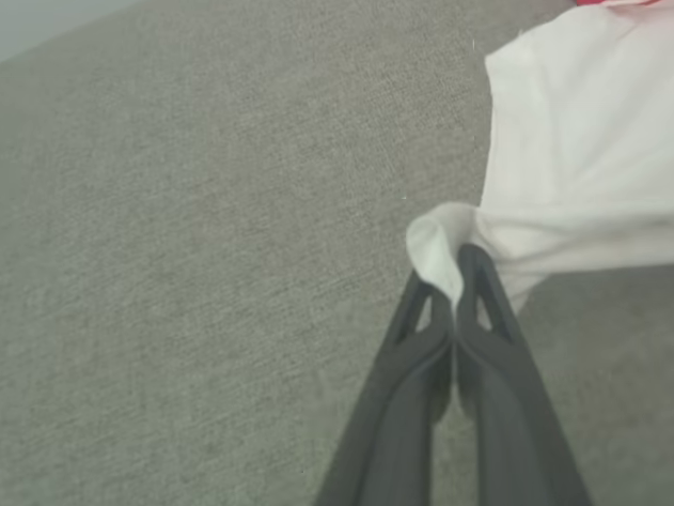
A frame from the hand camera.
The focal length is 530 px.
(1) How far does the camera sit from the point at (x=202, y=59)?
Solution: Roughly 282 mm from the viewpoint.
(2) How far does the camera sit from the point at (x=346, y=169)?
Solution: Roughly 197 mm from the viewpoint.
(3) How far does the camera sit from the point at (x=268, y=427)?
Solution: Roughly 158 mm from the viewpoint.
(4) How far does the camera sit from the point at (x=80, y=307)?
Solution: Roughly 211 mm from the viewpoint.
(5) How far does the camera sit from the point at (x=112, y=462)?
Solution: Roughly 173 mm from the viewpoint.
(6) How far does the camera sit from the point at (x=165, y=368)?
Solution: Roughly 182 mm from the viewpoint.
